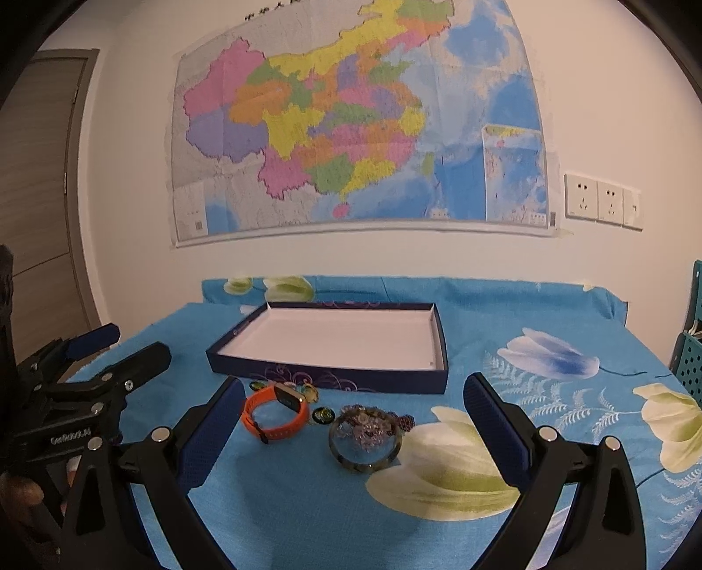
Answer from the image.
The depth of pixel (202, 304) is 56.9 cm.
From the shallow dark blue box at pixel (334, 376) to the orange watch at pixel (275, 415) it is 7.5 cm.
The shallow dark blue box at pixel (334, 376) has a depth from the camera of 27.9 cm.
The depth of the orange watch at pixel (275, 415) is 25.2 cm.
